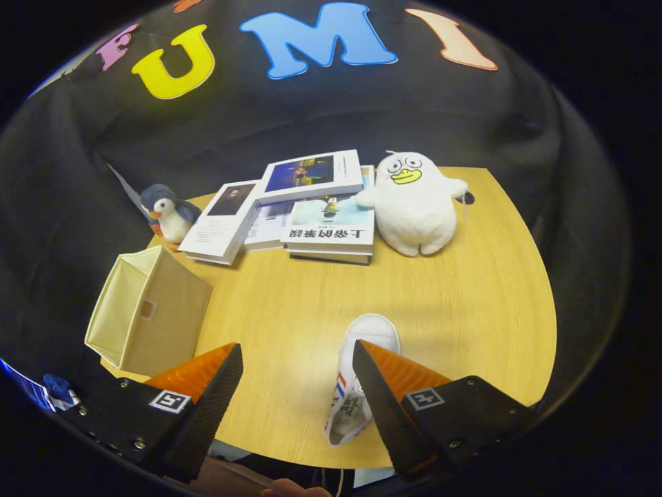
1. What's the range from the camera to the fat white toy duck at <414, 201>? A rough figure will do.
around 331mm
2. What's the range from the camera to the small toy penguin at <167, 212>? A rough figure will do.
around 477mm
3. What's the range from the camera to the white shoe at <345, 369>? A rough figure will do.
around 268mm
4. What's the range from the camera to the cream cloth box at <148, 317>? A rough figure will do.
around 270mm
